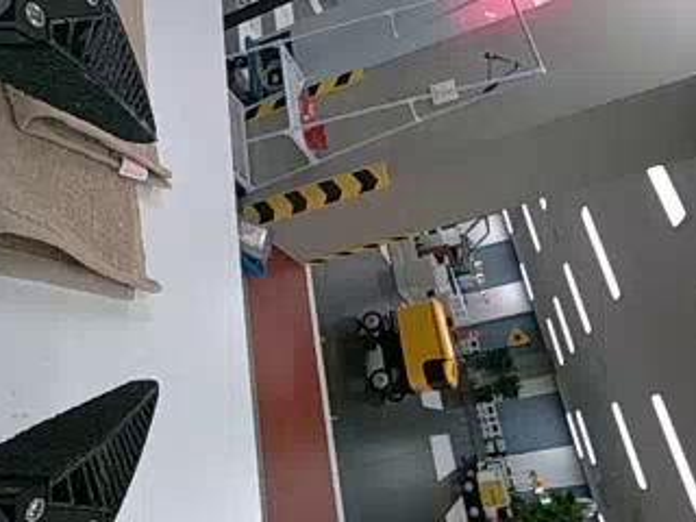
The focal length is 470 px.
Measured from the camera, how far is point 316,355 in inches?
120.42

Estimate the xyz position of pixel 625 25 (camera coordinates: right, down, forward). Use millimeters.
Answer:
(1252, -1066, 2118)

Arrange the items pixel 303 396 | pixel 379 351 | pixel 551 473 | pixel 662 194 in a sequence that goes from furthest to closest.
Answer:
pixel 551 473 > pixel 379 351 > pixel 662 194 > pixel 303 396

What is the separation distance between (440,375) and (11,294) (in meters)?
3.891

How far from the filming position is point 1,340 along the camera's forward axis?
27.2 centimetres

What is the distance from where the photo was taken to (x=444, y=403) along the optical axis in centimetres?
868.8

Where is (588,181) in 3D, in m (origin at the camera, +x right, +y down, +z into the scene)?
(1.369, -0.453, 2.687)

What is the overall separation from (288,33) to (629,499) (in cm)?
933.7

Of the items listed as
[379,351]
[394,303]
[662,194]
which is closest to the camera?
[662,194]

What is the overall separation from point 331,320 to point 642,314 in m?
3.725

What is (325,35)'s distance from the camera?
2692 mm

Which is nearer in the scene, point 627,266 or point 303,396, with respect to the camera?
point 303,396

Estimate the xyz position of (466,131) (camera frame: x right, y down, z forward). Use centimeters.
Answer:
(56.0, -61.2, 223.1)

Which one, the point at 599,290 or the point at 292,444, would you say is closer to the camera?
the point at 292,444

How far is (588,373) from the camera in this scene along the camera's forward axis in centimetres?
880.2

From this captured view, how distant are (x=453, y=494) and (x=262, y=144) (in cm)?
642.0

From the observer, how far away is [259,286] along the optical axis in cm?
249.4

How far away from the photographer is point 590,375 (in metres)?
8.714

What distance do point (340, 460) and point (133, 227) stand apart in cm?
289.2

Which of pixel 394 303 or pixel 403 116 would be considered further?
pixel 394 303

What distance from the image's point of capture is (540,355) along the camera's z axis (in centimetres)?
1328.3

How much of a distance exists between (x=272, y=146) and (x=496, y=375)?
1252.2cm

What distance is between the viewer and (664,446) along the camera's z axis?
5.683 m
